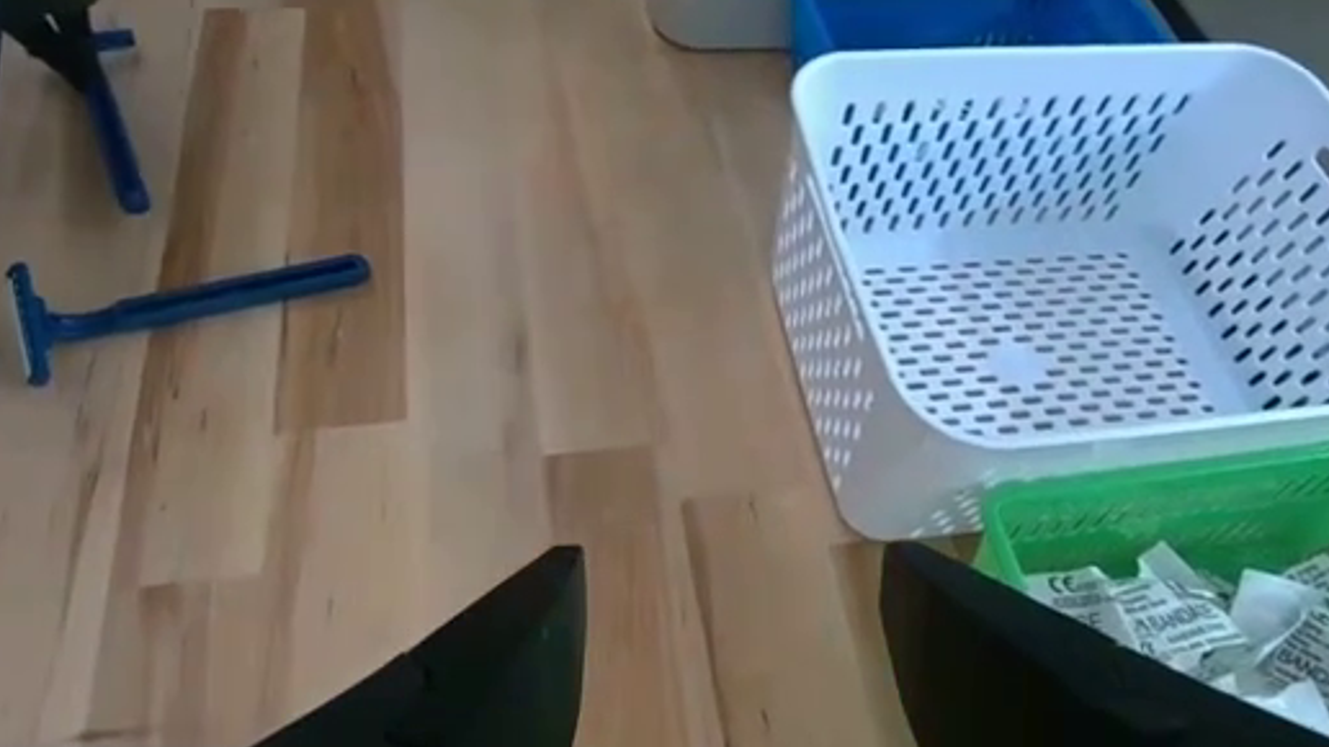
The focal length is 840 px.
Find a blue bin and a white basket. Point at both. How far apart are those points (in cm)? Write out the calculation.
Blue bin: pixel (866, 6), depth ~ 37.5 cm
White basket: pixel (1095, 289), depth ~ 34.3 cm
Difference across the image ~ 16.0 cm
Depth difference = 37.5 - 34.3 = 3.2 cm
Total distance = sqrt(difference across the image**2 + depth difference**2) = sqrt(16.0**2 + 3.2**2) = 16.3 cm
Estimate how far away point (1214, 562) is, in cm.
28.1
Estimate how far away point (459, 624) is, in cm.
8.0
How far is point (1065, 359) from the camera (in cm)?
32.4
